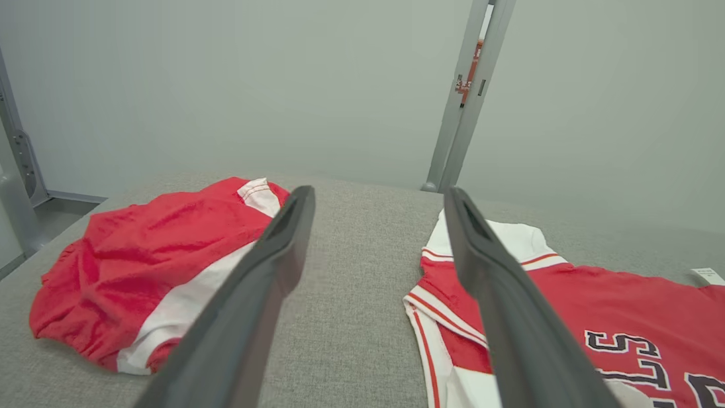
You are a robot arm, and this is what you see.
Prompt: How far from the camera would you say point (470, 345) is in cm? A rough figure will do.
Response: 26 cm.

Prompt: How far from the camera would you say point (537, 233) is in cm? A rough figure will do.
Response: 38 cm.

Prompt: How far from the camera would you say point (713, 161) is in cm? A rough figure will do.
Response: 76 cm.

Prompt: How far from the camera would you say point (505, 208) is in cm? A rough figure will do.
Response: 47 cm.

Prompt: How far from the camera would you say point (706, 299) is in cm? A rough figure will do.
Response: 34 cm.

